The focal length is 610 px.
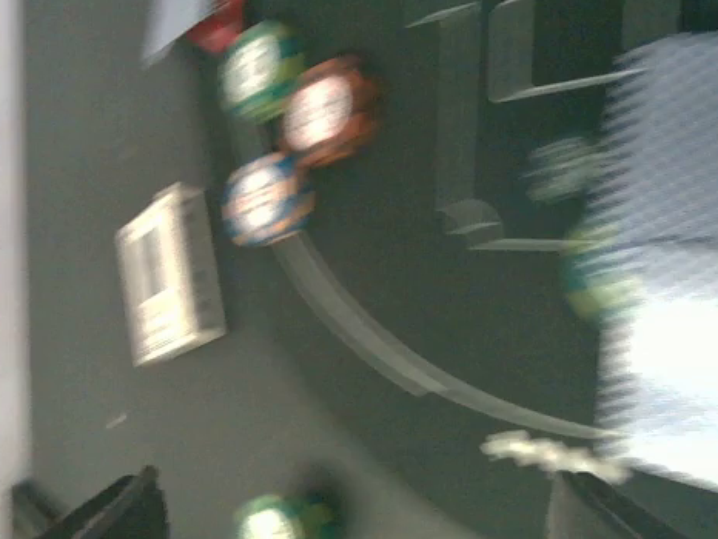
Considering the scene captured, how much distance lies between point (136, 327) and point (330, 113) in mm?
249

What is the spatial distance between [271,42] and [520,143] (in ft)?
0.448

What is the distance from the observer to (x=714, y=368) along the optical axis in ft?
0.519

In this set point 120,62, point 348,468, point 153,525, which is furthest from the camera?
point 120,62

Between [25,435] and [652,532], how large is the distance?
703 mm

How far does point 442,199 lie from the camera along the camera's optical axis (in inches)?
8.93

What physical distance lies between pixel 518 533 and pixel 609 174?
0.122 metres

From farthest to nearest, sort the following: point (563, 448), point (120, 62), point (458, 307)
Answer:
1. point (120, 62)
2. point (458, 307)
3. point (563, 448)

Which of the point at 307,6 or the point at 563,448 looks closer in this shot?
the point at 563,448

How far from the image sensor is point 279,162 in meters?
0.282

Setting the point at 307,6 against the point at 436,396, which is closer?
the point at 436,396

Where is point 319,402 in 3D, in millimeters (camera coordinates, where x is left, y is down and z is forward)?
(18, 62, 278)

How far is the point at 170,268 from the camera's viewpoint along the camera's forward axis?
34.7 centimetres

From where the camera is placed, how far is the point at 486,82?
213 mm

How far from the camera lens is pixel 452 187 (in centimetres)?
22.4

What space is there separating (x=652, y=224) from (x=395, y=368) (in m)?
0.115

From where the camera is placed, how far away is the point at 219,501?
344 millimetres

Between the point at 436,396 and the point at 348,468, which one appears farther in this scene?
the point at 348,468

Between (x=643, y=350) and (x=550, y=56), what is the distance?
96 mm

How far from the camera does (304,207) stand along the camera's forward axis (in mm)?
283

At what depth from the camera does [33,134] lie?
59.0 centimetres

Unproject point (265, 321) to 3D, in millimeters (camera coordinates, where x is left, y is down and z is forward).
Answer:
(48, 27, 309)

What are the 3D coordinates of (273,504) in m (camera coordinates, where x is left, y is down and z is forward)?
(0.038, 0.105, 0.264)
